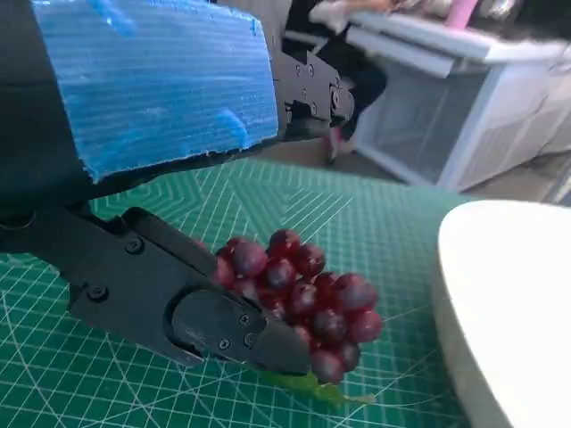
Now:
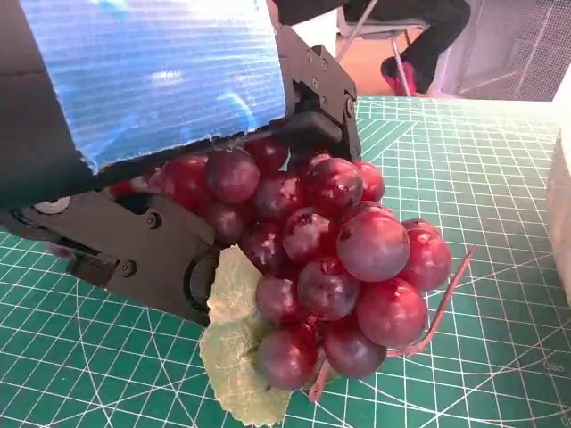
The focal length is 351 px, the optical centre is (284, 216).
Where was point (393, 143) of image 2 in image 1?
[335, 212]
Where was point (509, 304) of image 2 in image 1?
[408, 335]
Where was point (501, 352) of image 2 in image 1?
[402, 365]
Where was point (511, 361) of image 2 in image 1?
[407, 370]
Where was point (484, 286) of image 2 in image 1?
[393, 323]
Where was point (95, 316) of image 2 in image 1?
[125, 344]
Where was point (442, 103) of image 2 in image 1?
[368, 181]
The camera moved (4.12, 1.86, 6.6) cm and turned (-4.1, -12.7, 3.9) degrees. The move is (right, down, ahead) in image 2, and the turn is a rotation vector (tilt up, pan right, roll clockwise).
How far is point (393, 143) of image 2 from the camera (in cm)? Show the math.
Same point in image 1: (335, 212)
Lens distortion: small
Corrected for the turn = (335, 212) rotated by (4.1, 12.7, -3.9) degrees = (418, 179)
Shift in y = 179 - 143 = 36 px
Pixels from centre = 179 - 216 = -37 px
Depth = (focal length * move down - pixels from centre * move ahead) / shift = (351 * 1.86 - (-37) * 6.6) / 36 = (652.86 - (-244.2)) / 36 = 897.06 / 36 = 24.9 cm
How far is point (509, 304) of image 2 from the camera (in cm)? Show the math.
Same point in image 1: (408, 335)
Lens distortion: small
Corrected for the turn = (408, 335) rotated by (4.1, 12.7, -3.9) degrees = (509, 307)
Shift in y = 307 - 304 = 3 px, too small to triangulate
Depth ≈ 14.1 cm
